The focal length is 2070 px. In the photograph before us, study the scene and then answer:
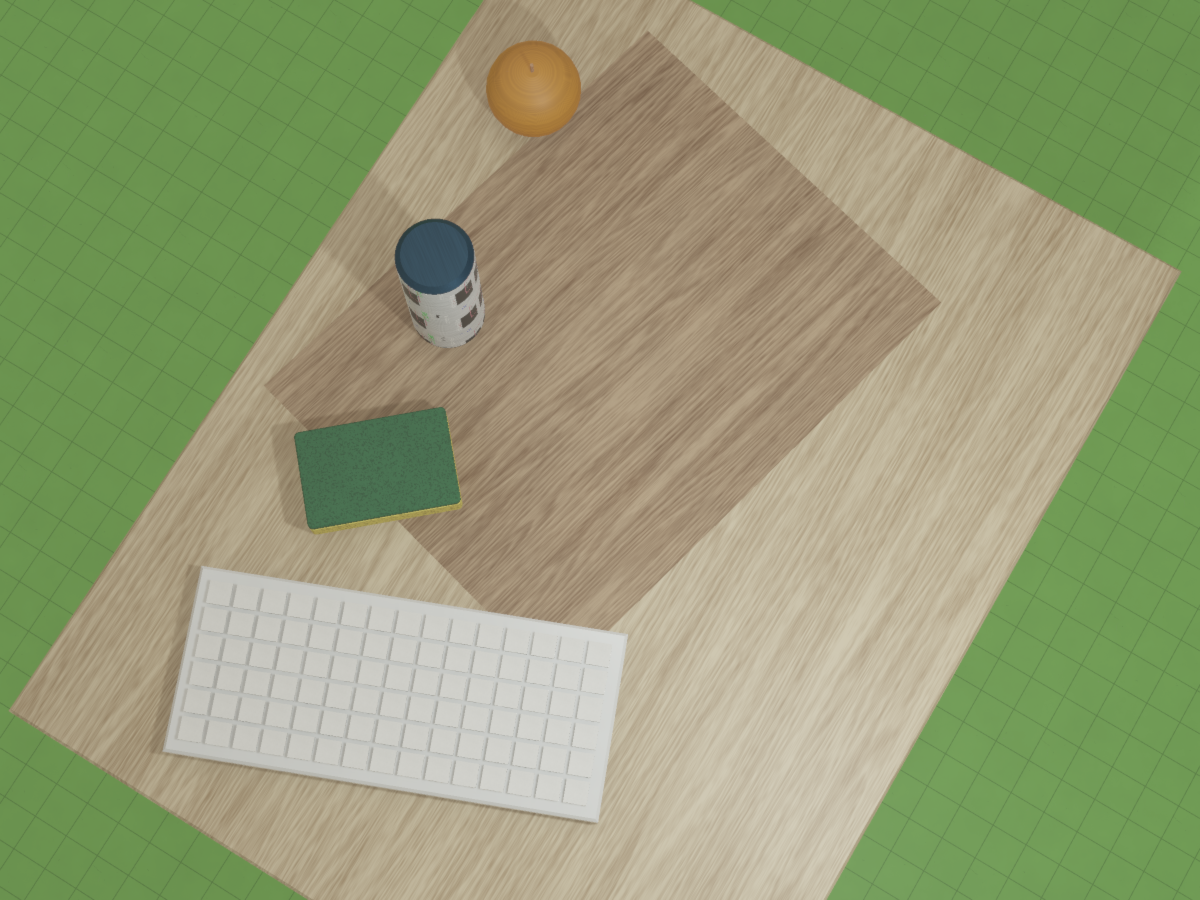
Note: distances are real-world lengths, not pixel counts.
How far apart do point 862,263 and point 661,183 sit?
0.158 m

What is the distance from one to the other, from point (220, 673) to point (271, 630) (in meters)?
0.045

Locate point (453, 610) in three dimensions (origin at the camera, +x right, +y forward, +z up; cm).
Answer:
(-10.1, 143.3, -11.1)

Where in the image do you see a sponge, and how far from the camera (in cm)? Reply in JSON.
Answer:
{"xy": [377, 470], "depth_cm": 144.4}

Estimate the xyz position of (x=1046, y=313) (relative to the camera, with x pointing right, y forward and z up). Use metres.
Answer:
(0.323, 1.496, 0.099)

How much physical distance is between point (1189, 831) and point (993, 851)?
208mm

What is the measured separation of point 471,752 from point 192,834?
2.859ft

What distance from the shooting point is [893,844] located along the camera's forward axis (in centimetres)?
217.9

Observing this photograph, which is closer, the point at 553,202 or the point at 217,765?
the point at 217,765

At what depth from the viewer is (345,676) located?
4.656 feet

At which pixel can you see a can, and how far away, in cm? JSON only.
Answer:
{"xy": [440, 282], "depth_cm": 136.2}

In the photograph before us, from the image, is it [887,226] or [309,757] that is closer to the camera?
[309,757]

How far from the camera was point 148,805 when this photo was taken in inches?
86.22

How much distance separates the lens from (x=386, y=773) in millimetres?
1407

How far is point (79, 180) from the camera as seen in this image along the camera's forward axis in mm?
2353

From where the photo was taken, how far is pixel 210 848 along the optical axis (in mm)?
2179

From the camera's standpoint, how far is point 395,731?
55.52 inches

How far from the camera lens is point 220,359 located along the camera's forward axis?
230.4 cm

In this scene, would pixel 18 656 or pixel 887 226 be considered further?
pixel 18 656
